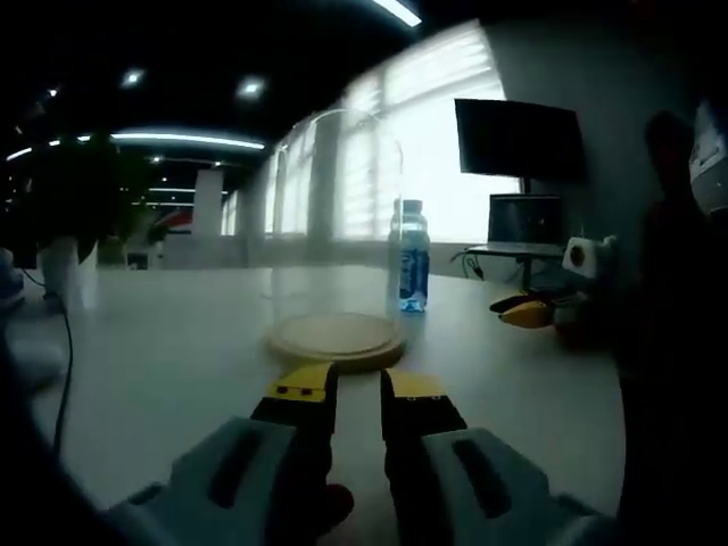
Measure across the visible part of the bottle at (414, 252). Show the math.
Actual size ≈ 21.3 cm
Opposite edges: (413, 310), (416, 200)
Size in pixels = √((416 - 413)² + (310 - 200)²) = 110 px
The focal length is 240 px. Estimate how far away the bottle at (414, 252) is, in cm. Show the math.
Depth = focal length × actual size / size in pixels = 240 × 21.3 / 110 = 46.5 cm
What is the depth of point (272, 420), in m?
0.069
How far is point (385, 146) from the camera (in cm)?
23.4
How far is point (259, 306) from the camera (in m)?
0.487
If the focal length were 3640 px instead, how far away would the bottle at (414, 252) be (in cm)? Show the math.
Depth = focal length × actual size / size in pixels = 3640 × 21.3 / 110 = 704.8 cm
